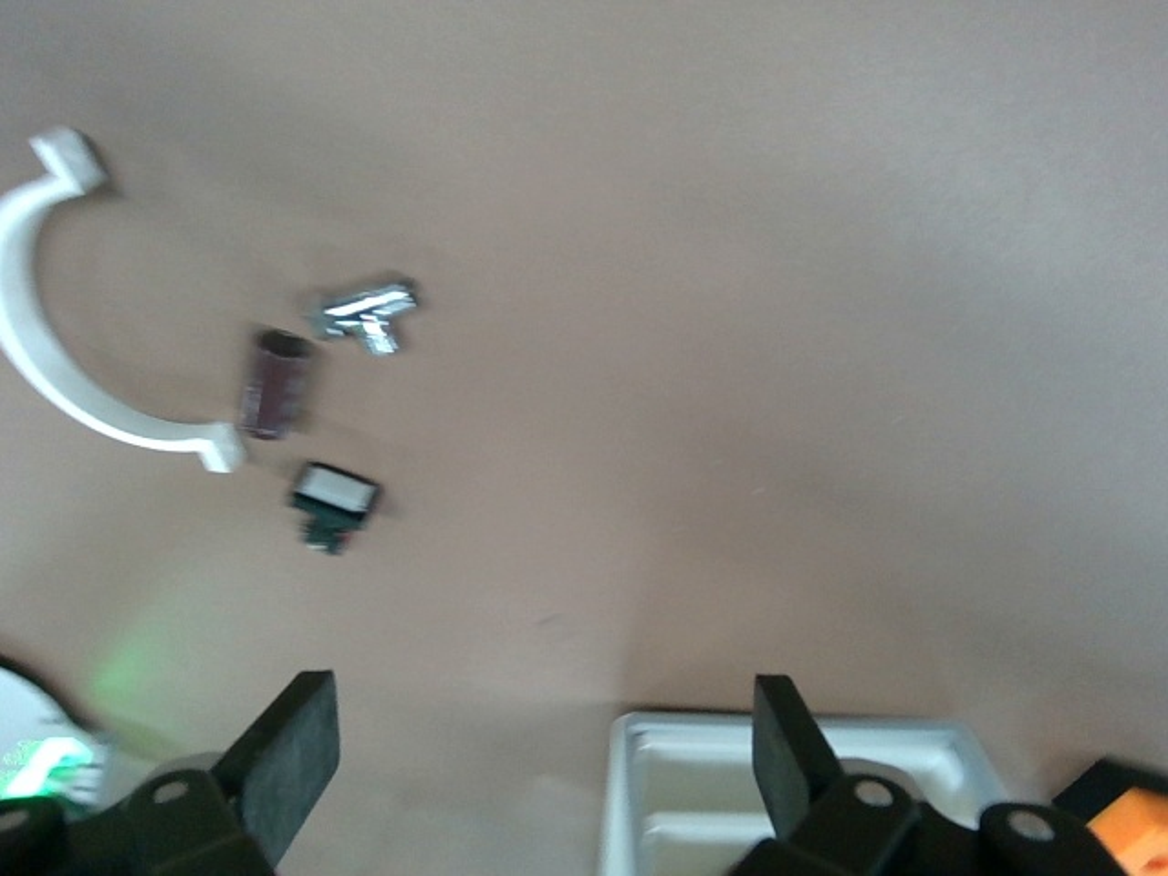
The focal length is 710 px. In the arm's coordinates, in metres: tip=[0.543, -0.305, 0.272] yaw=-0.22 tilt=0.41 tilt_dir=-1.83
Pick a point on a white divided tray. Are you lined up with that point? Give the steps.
White divided tray: at (683, 803)
Spot straight below the gripper: (578, 321)
Gap right in the image ≈ 0.074 m
Gap up in the image ≈ -0.377 m
Image right, in the arm's axes = (cos(yaw), sin(yaw)) = (cos(-0.22), sin(-0.22)) = (0.976, -0.218)
Image up, in the arm's axes = (-sin(yaw), cos(yaw)) = (0.218, 0.976)
Move = gap right * image right + gap up * image up = 0.074 * (0.976, -0.218) + (-0.377) * (0.218, 0.976) = (-0.010, -0.384) m
Target = tip + move = (0.543, -0.305) + (-0.010, -0.384) = (0.533, -0.689) m
Distance to move = sqrt((-0.010)^2 + (-0.384)^2) = 0.384 m
Lined up (within 0.02 m)? 0.384 >= 0.02, so no
